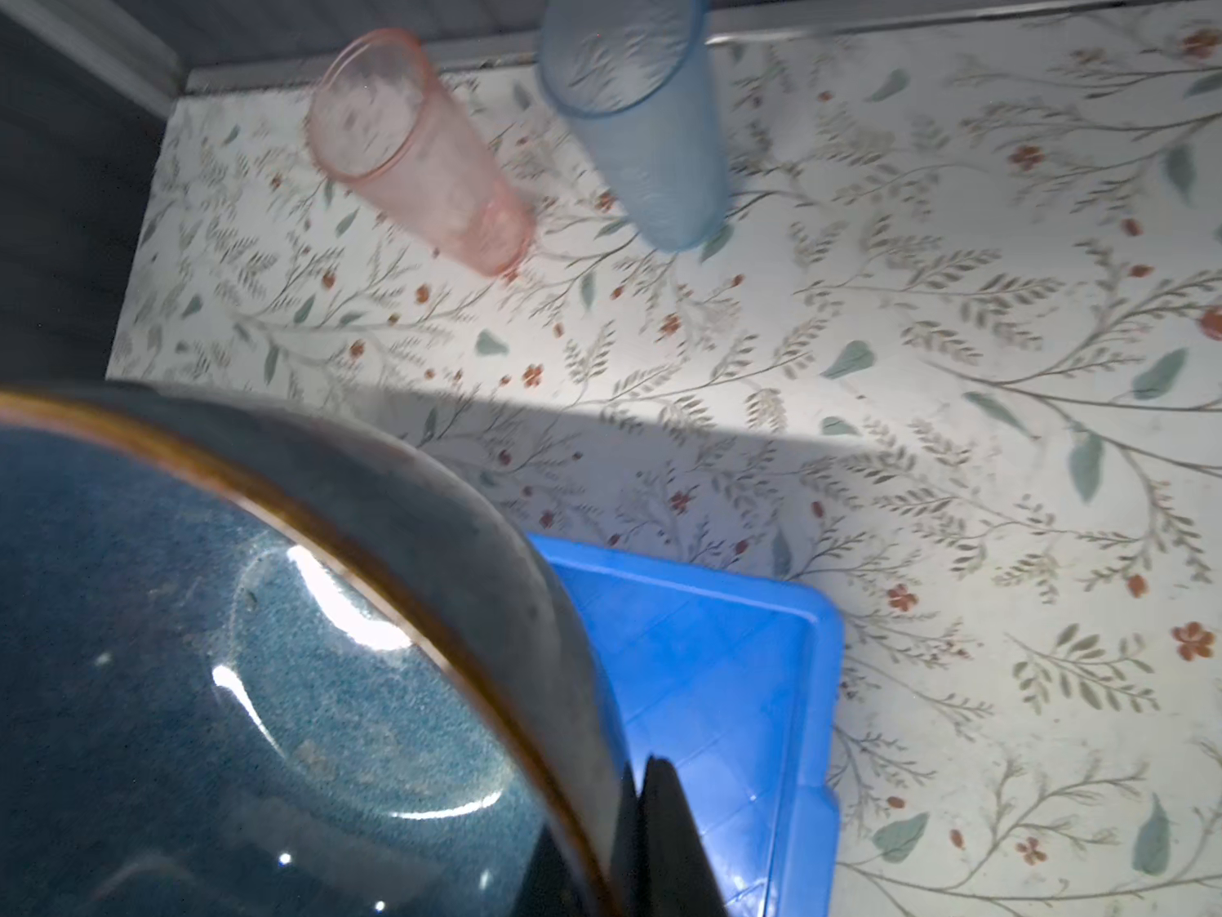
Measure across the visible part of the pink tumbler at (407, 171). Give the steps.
Actual size ≈ 7.4 cm
Opposite edges: (366, 199), (473, 128)
Size in the image = √((473 - 366)² + (199 - 128)²) = 128 px
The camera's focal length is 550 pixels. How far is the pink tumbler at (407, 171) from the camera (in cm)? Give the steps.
Distance = focal length · actual size / size in the image = 550 · 7.4 / 128 = 31.8 cm
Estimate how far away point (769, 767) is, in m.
0.316
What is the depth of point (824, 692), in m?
0.231
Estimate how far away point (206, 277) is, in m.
0.541
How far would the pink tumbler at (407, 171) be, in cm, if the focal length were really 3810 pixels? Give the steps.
Distance = focal length · actual size / size in the image = 3810 · 7.4 / 128 = 220.3 cm
